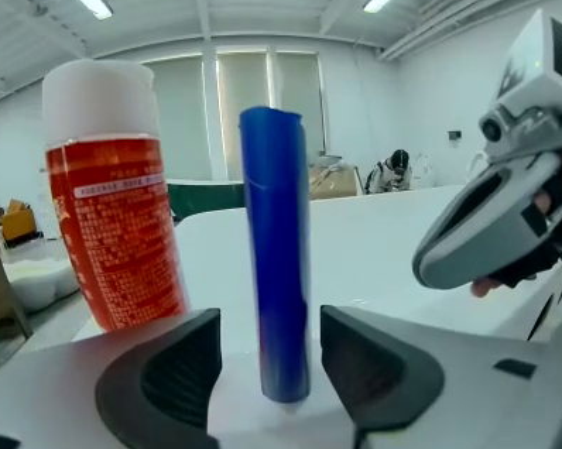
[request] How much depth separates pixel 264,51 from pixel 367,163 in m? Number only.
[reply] 0.81
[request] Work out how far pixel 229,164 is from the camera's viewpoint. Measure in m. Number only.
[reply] 3.33
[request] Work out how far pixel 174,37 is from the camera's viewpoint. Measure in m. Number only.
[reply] 2.33
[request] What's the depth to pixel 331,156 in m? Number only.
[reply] 2.20
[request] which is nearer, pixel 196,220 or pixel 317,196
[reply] pixel 196,220
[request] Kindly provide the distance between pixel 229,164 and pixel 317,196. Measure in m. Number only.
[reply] 1.92
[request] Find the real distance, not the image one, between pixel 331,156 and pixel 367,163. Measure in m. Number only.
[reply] 1.97
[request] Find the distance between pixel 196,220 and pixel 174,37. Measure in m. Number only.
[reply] 3.45
